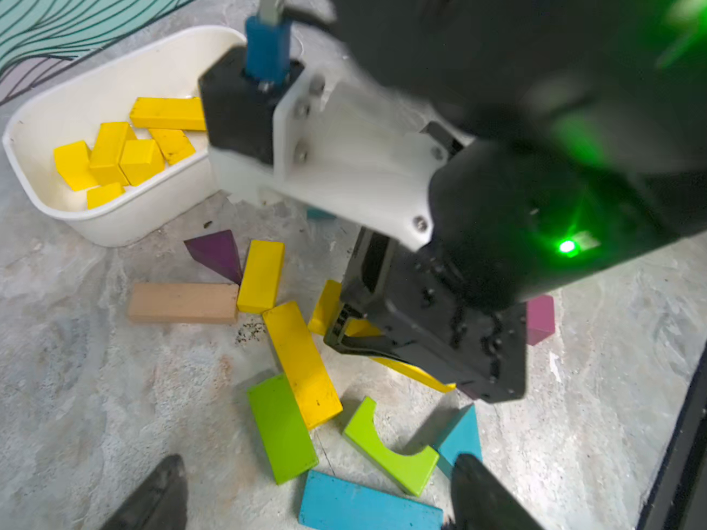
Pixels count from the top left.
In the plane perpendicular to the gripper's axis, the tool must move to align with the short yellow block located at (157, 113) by 16.8 cm to the left and 4.4 cm up.
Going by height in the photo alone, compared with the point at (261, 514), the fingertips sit higher.
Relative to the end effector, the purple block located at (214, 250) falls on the left.
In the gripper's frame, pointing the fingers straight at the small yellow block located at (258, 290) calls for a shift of 5.0 cm to the left and 7.1 cm down.
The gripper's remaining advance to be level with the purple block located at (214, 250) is 21.6 cm.
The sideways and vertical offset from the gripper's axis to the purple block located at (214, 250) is 8.7 cm to the left and 4.4 cm down.
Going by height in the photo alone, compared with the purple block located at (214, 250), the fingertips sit lower.
